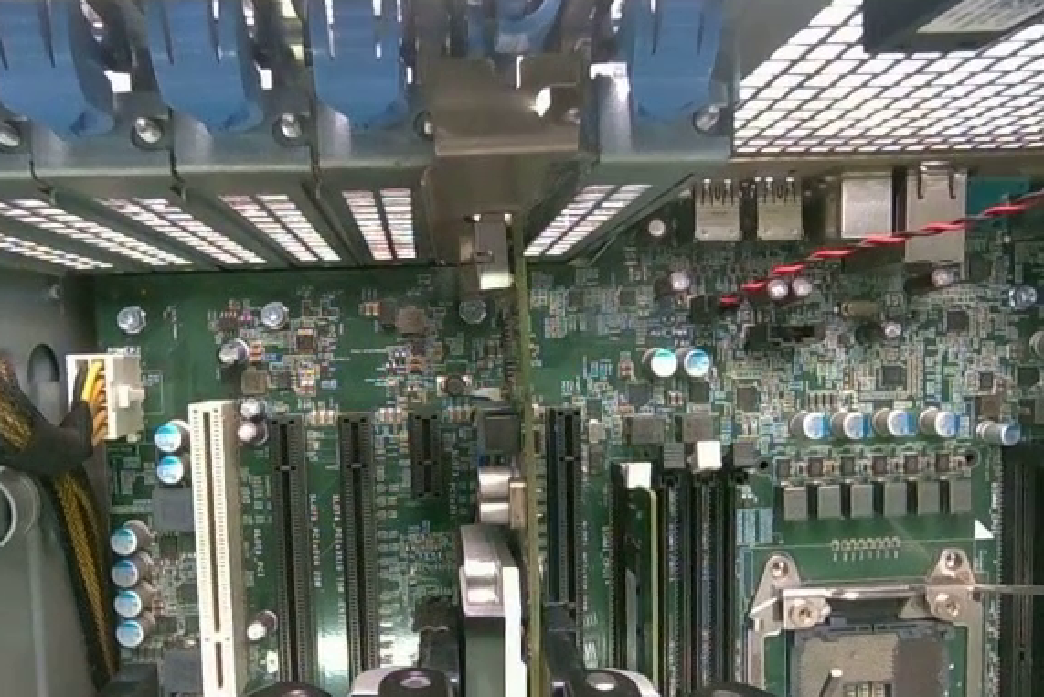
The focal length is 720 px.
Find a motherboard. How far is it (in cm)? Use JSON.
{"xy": [770, 471], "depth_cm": 22.0}
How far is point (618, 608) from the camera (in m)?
0.218
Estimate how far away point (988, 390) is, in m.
0.221
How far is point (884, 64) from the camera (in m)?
0.122
